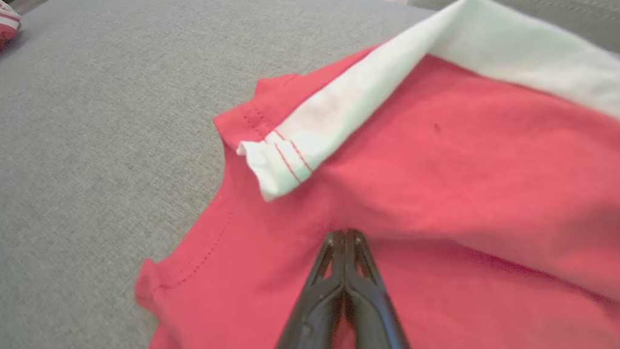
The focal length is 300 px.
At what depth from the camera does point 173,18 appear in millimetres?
286

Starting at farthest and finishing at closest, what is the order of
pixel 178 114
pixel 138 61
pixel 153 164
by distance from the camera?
pixel 138 61
pixel 178 114
pixel 153 164

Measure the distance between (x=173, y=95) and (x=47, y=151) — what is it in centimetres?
8.7

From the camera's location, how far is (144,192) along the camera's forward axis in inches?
6.38

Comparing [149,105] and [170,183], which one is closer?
[170,183]

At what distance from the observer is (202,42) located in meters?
0.246

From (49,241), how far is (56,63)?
0.634ft

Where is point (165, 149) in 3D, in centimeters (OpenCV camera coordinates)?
(-8.0, -1.3, 17.8)

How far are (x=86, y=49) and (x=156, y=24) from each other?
2.48 inches

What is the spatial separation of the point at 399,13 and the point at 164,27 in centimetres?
19.2

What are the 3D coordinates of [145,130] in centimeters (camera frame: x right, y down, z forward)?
(-9.7, -2.5, 19.2)

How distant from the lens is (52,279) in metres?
0.146

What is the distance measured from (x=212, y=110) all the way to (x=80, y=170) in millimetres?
83

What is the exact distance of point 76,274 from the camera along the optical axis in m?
0.143

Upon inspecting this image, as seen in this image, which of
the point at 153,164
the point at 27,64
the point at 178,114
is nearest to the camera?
the point at 153,164

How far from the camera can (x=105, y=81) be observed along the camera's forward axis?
0.239 meters

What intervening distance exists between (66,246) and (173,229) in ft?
0.199

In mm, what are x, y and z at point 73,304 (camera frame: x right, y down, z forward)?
(-106, 58, 134)

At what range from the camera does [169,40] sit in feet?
0.846

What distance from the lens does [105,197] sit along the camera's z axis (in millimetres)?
167

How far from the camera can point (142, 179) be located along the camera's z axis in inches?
6.61

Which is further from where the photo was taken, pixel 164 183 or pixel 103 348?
pixel 164 183

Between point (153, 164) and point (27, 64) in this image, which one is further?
point (27, 64)
